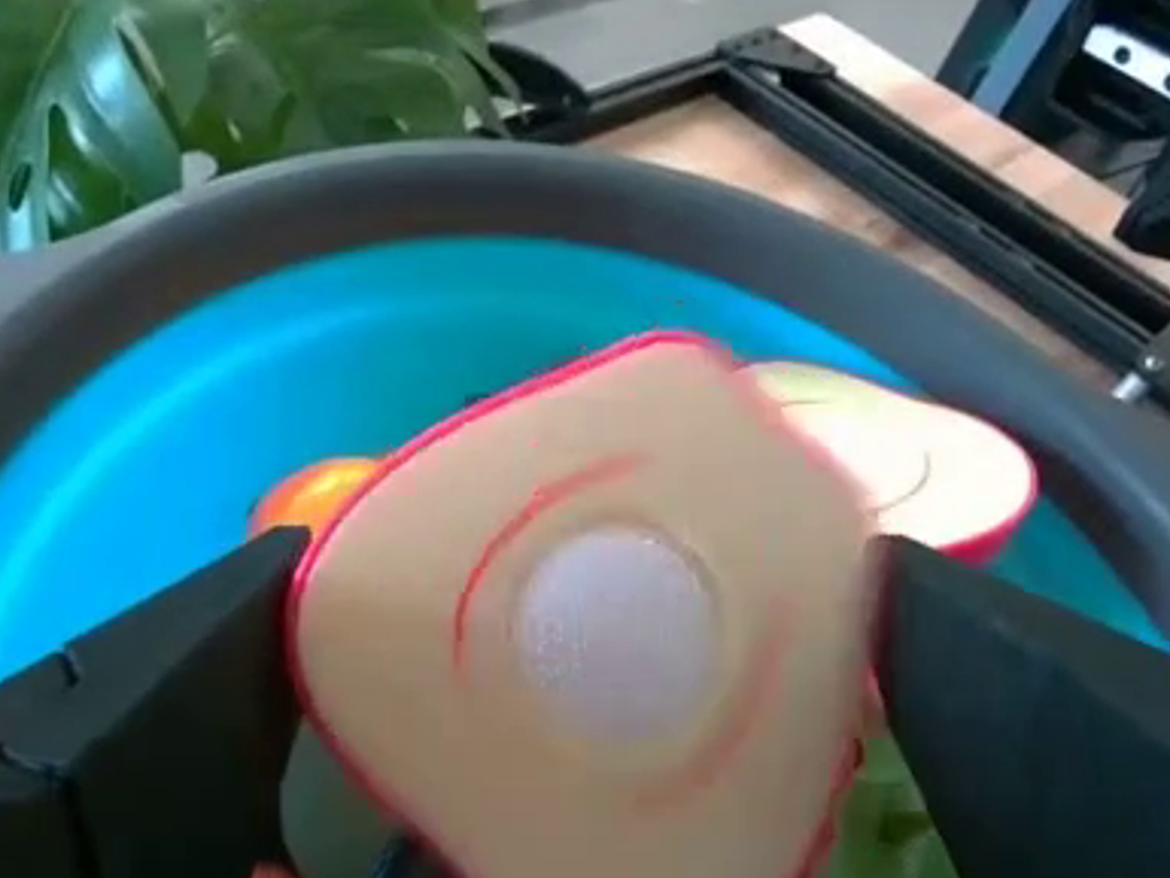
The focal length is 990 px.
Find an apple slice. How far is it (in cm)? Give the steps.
Pixel: (581, 606)
Edges: (428, 435), (814, 864)
Apparent span = √((814 - 428)² + (864 - 435)²) = 577 px
True span ≈ 5.4 cm
Distance = focal length × true span / apparent span = 990 × 5.4 / 577 = 9.3 cm
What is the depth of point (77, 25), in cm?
19.4
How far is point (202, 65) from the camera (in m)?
0.193
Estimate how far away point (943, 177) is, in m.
0.618
